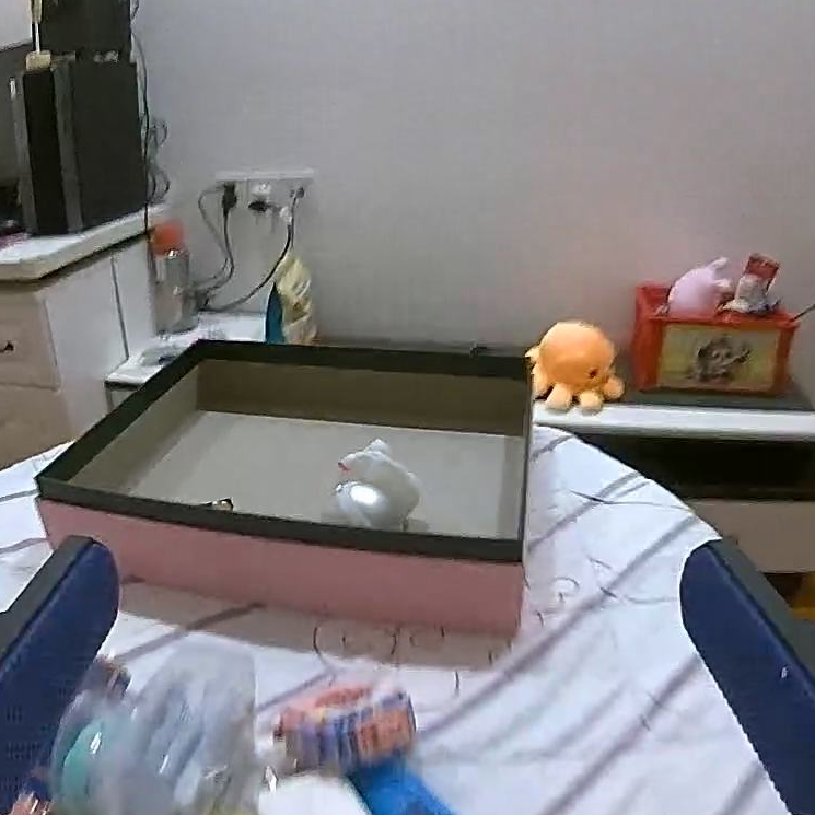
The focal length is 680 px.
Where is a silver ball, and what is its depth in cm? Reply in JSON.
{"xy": [367, 498], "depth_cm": 35.9}
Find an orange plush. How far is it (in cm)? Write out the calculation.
Pixel: (573, 360)
Endpoints: (566, 321), (582, 414)
Size in the image = √((582 - 566)² + (414 - 321)²) = 94 px
Real size ≈ 17.5 cm
Depth = focal length · real size / size in the image = 680 · 17.5 / 94 = 126.6 cm
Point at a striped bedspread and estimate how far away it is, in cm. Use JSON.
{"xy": [628, 699], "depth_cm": 26.5}
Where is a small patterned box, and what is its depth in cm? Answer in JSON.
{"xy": [347, 721], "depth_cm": 22.9}
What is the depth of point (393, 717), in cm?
23.3
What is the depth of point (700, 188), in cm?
132.6
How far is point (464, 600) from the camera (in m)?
0.312
